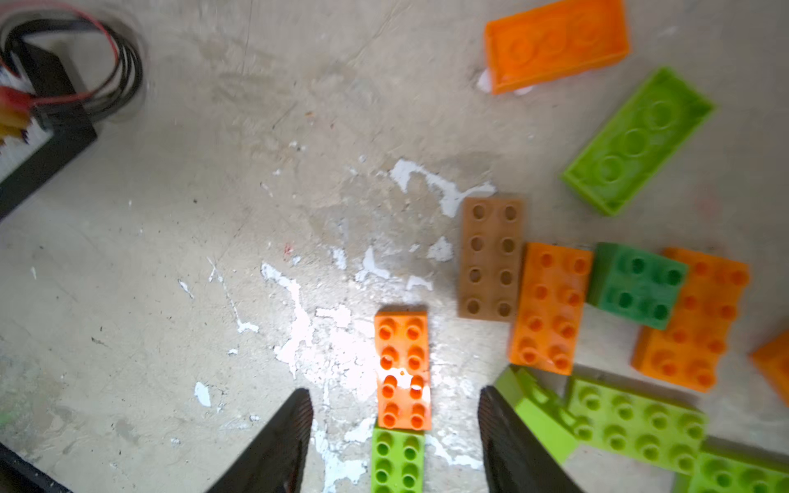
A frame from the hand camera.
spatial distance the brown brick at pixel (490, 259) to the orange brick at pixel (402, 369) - 3 inches
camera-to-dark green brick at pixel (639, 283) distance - 5 inches
